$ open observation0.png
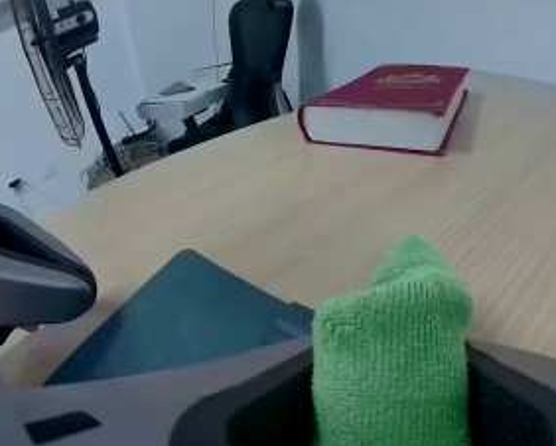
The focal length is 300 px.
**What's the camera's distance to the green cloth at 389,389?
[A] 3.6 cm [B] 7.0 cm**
B

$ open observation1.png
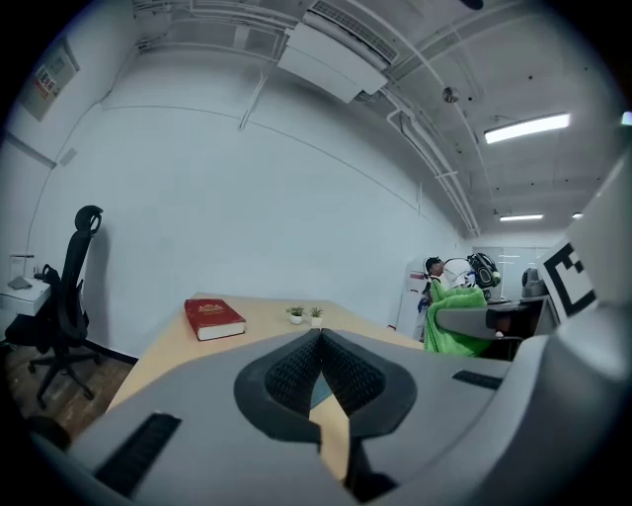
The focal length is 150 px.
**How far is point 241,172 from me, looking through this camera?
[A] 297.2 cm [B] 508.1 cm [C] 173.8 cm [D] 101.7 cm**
D

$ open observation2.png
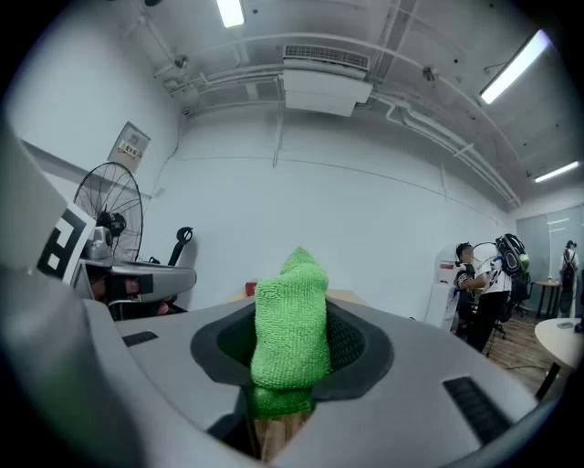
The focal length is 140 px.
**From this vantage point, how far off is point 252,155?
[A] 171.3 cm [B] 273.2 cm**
A

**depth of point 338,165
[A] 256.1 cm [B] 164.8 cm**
B

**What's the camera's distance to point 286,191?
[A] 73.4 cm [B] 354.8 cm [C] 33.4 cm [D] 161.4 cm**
D

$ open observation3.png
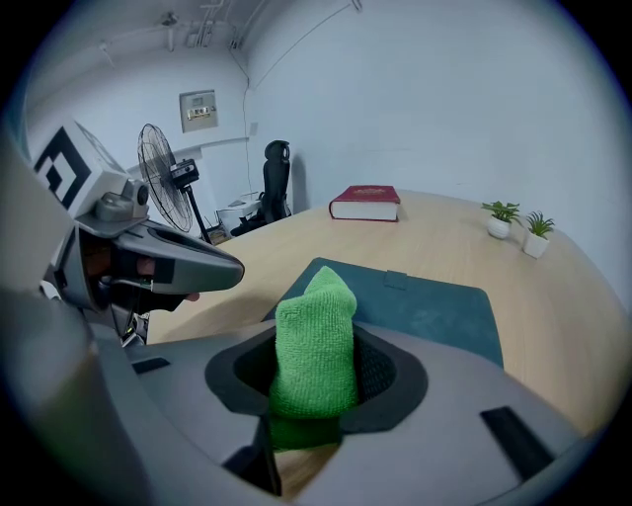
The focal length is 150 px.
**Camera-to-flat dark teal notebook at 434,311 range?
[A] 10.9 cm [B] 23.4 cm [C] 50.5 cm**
A

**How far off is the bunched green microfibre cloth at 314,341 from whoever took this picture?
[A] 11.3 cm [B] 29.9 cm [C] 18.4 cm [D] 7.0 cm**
D

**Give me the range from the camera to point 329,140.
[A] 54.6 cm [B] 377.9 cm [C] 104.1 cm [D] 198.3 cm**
C

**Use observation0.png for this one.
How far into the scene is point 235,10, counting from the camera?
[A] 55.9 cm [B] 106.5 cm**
B

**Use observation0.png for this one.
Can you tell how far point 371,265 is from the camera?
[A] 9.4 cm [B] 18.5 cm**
B

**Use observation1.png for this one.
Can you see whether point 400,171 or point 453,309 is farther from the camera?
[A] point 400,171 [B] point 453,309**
A

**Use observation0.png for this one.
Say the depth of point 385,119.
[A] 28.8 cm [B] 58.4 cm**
A

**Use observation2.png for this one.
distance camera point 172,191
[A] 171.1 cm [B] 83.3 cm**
A

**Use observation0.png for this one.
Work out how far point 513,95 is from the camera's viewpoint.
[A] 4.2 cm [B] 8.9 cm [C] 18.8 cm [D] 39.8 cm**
D

